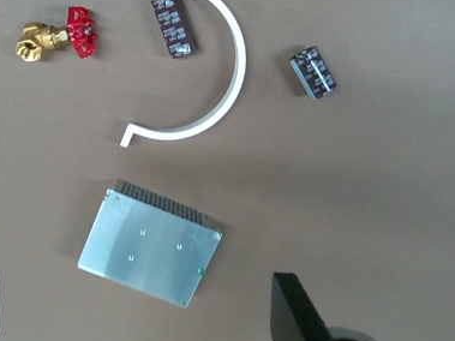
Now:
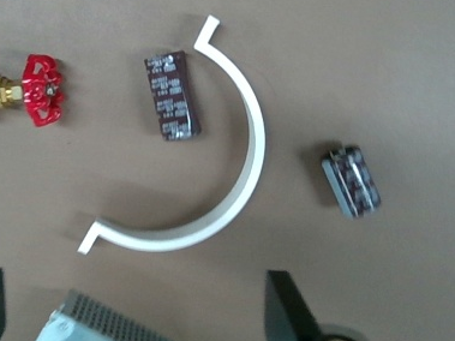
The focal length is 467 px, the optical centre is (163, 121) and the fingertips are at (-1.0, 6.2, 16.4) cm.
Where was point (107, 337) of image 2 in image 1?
[148, 205]
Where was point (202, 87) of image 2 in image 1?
[195, 16]
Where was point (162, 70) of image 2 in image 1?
[164, 6]
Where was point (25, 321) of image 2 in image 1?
[88, 204]
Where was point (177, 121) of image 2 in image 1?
[179, 42]
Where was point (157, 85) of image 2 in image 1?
[162, 18]
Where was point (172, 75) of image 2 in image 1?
[172, 9]
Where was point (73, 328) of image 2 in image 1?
[124, 200]
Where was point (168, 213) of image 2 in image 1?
[181, 112]
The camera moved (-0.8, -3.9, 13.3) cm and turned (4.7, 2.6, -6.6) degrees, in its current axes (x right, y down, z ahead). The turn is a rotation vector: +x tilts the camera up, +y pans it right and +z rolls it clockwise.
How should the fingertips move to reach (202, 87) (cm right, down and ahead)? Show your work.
In image 1: (195, 16)
Lens distortion: small
Without the rotation = (195, 16) rotated by (-4.7, -2.6, 6.6) degrees = (183, 59)
Shift in y = 59 - 87 = -28 px
Pixels from centre = 59 - 121 = -62 px
Depth = (focal length * move down - pixels from centre * move ahead) / shift = (467 * (-3.9) - (-62) * 13.3) / (-28) = (-1821.3 - (-824.6)) / (-28) = -996.7 / (-28) = 35.6 cm
Right of the camera = (x - centre x) * depth / focal length = (202 - 163) * 35.6 / 467 = 3.0 cm
Down from the camera = (y - centre y) * depth / focal length = (87 - 121) * 35.6 / 467 = -2.6 cm
Offset = (right, down, depth) - fingertips = (3.0, -2.6, 35.6) - (-1.0, 6.2, 16.4) = (4.0, -8.8, 19.2) cm
Would closing now pinch that exact spot? no
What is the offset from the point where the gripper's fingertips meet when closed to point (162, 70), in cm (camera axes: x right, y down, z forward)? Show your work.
In image 1: (164, 6)
Lens distortion: small
Without the rotation = (164, 6) rotated by (-4.7, -2.6, 6.6) degrees = (154, 45)
Shift in y = 45 - 70 = -25 px
Pixels from centre = 45 - 121 = -76 px
Depth = (focal length * move down - pixels from centre * move ahead) / shift = (467 * (-3.9) - (-76) * 13.3) / (-25) = (-1821.3 - (-1010.8)) / (-25) = -810.5 / (-25) = 32.4 cm
Right of the camera = (x - centre x) * depth / focal length = (162 - 163) * 32.4 / 467 = -0.1 cm
Down from the camera = (y - centre y) * depth / focal length = (70 - 121) * 32.4 / 467 = -3.5 cm
Offset = (right, down, depth) - fingertips = (-0.1, -3.5, 32.4) - (-1.0, 6.2, 16.4) = (0.9, -9.7, 16.0) cm
Would closing now pinch that exact spot? no
